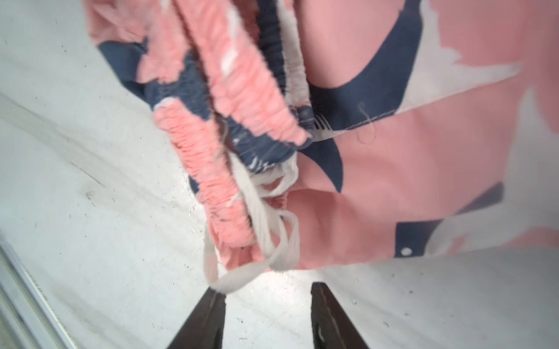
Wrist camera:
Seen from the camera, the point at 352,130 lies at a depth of 11.1 cm.
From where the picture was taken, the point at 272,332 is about 14.7 cm away.
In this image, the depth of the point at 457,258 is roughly 11.9 cm.
